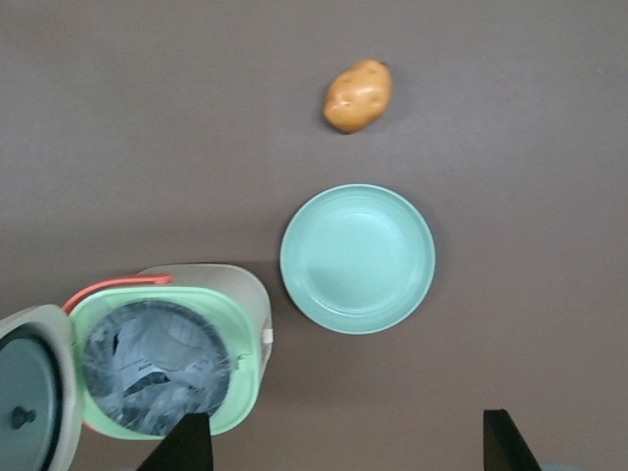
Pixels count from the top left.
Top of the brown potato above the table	4.9 centimetres.
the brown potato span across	6.5 centimetres.
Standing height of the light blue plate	2.0 centimetres.
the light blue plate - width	20.0 centimetres.
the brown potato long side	9.3 centimetres.
